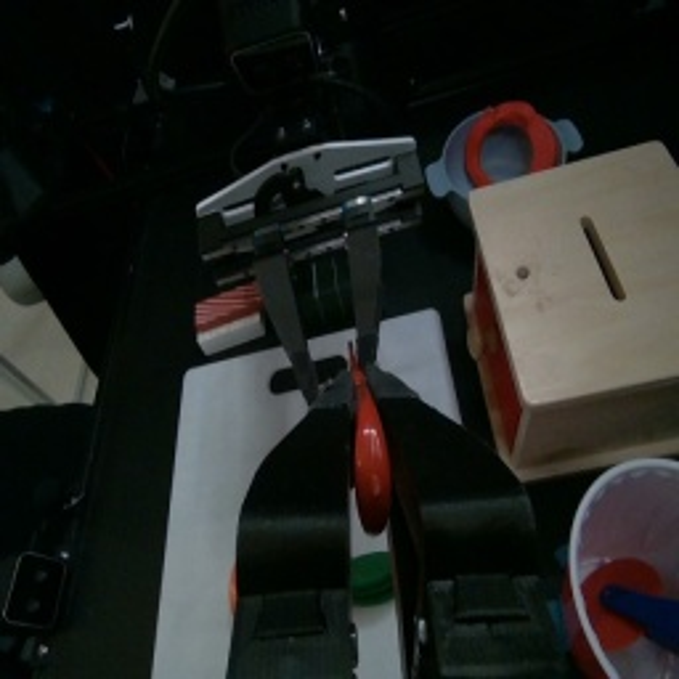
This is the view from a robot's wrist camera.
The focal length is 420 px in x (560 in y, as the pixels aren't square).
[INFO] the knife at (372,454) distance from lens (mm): 98
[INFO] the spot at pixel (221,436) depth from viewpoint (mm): 436
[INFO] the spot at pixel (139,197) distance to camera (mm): 708
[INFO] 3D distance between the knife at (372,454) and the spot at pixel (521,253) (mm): 263
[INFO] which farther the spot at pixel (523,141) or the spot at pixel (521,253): spot at pixel (523,141)
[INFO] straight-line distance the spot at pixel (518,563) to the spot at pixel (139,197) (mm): 769
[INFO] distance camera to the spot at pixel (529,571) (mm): 71
